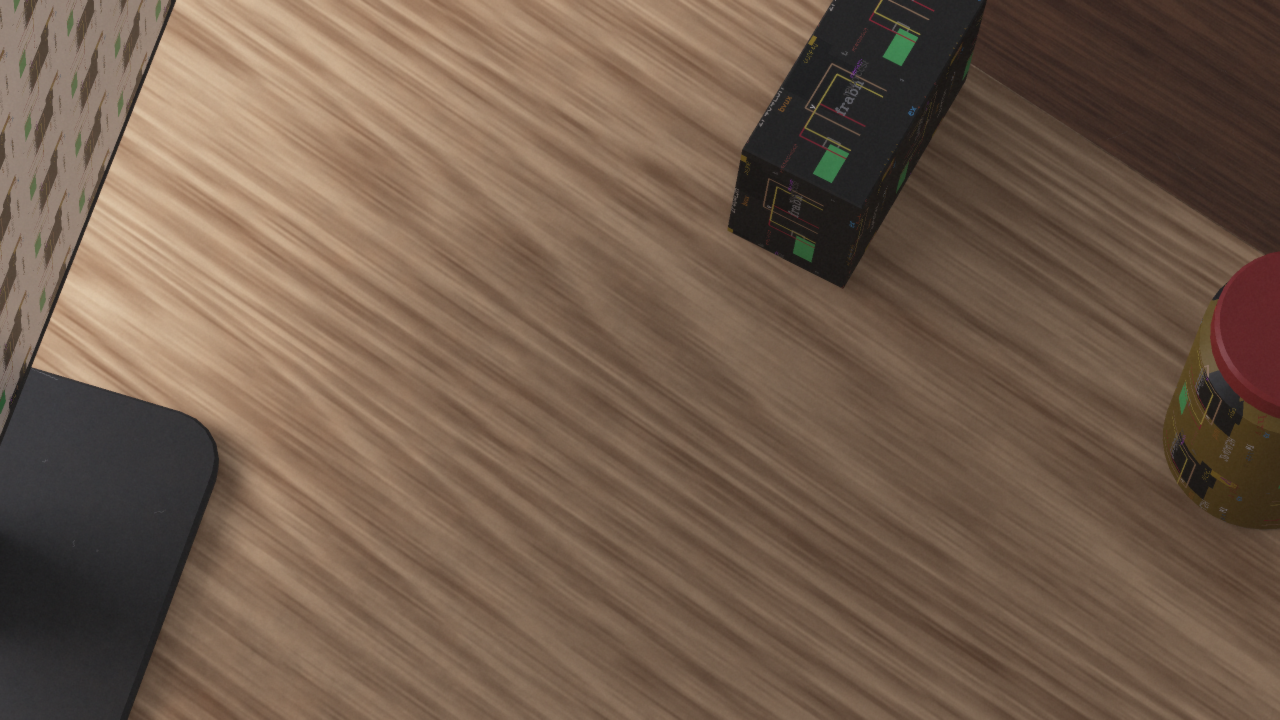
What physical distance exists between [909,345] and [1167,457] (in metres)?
0.13

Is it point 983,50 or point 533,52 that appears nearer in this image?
point 533,52

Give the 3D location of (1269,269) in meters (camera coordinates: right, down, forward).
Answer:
(0.282, -0.041, 2.187)

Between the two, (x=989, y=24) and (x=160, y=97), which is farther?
(x=989, y=24)

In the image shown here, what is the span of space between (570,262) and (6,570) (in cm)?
30.7

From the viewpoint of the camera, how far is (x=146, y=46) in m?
2.21

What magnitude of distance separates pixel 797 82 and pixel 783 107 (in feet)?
0.05

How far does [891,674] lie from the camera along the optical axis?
2.22m

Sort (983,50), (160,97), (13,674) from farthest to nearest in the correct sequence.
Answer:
(983,50) > (160,97) > (13,674)

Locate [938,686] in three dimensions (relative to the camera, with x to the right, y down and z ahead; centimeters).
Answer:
(13.6, 14.8, 222.2)

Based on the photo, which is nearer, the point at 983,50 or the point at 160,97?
the point at 160,97

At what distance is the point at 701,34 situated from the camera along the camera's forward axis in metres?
2.37

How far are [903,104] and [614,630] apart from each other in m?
0.28

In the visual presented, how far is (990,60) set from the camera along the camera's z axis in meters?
3.20

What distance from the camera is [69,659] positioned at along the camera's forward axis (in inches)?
86.11

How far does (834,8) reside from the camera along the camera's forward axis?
89.87 inches

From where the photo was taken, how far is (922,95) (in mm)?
2265

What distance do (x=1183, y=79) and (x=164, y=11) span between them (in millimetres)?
1133

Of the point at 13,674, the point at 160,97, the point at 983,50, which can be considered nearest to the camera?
the point at 13,674

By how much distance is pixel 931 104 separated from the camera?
2289 millimetres

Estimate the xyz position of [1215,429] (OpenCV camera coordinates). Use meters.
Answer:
(0.259, 0.031, 2.202)

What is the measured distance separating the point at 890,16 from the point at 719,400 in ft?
0.64

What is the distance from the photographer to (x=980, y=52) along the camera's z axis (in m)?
3.20
